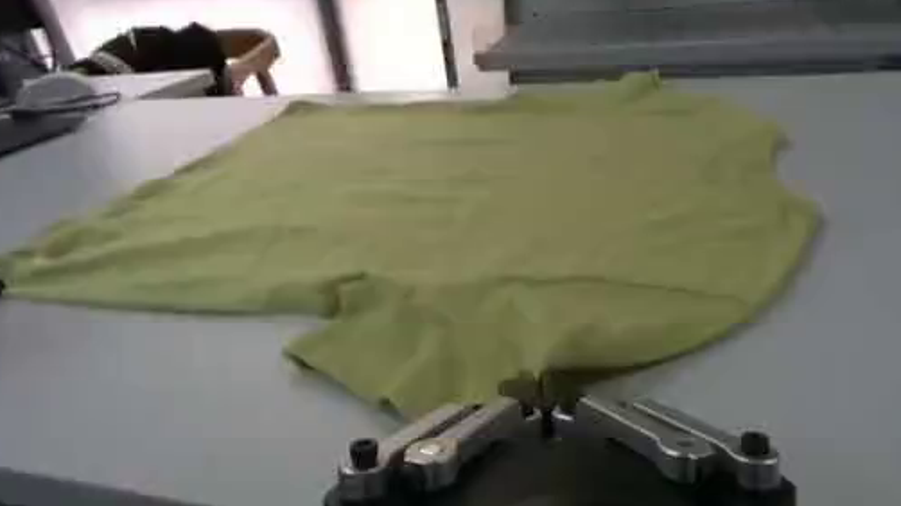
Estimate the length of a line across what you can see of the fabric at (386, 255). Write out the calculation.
True size ≈ 49.8 cm
Endpoints: (9, 285), (816, 221)
Apparent size = sqrt((816 - 9)^2 + (285 - 221)^2) = 810 px
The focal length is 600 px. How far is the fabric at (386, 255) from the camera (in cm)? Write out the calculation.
Depth = focal length * true size / apparent size = 600 * 49.8 / 810 = 36.9 cm
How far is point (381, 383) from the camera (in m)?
0.25
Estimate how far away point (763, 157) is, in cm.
42.6
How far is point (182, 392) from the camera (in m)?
0.26
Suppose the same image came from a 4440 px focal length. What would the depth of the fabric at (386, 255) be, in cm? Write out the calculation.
Depth = focal length * true size / apparent size = 4440 * 49.8 / 810 = 273.0 cm
